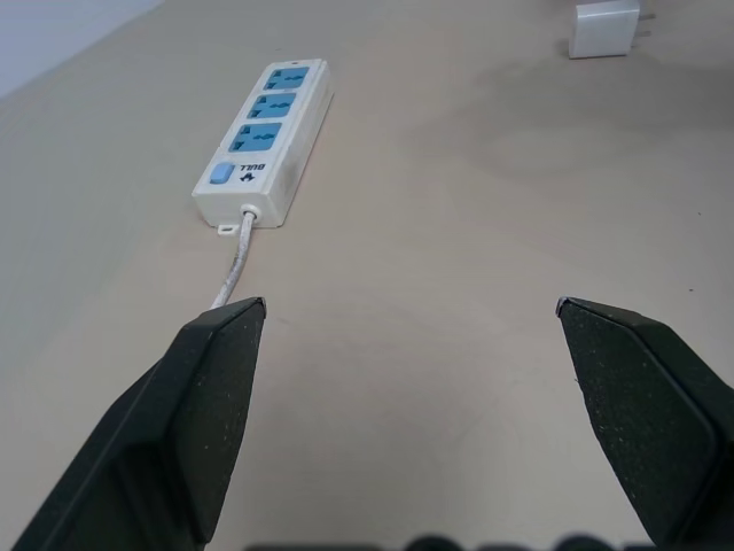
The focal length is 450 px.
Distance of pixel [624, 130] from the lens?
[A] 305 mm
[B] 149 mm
A

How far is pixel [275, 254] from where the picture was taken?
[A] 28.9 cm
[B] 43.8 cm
A

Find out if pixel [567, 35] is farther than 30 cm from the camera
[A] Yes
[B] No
A

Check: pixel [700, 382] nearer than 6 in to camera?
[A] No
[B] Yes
B

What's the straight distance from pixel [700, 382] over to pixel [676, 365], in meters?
0.004 m

